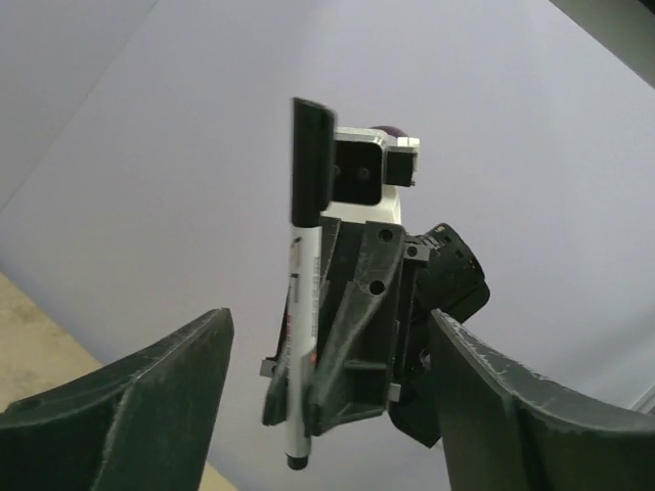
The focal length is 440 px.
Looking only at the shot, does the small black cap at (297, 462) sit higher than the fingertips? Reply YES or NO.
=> NO.
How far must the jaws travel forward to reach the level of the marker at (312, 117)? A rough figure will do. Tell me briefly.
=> 42 mm in the pointing direction.
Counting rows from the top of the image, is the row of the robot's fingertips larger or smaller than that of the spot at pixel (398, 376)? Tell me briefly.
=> The row number is smaller for the robot's fingertips.
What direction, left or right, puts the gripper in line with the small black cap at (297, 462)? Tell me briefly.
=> The small black cap at (297, 462)? left.
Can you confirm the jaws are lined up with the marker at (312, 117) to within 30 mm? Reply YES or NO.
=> NO.
